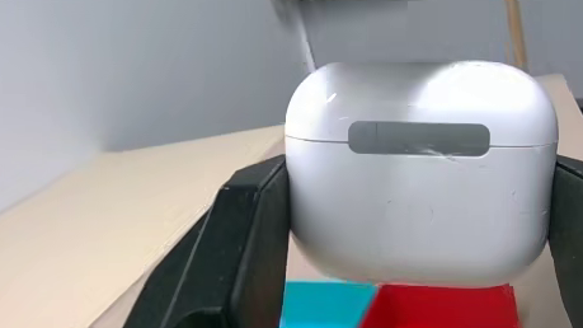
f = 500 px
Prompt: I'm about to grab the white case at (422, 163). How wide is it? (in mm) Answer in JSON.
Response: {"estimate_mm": 48}

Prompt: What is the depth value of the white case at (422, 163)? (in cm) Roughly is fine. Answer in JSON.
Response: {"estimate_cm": 9}

